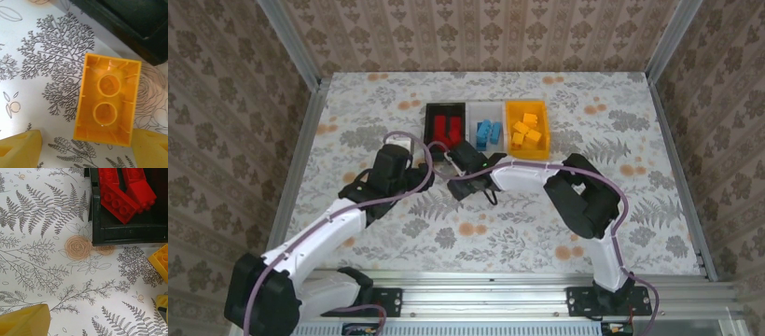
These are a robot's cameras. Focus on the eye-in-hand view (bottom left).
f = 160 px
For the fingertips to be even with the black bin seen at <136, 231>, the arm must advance 14.0 cm.
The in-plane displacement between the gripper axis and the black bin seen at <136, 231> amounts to 4.1 cm to the right and 0.1 cm up.
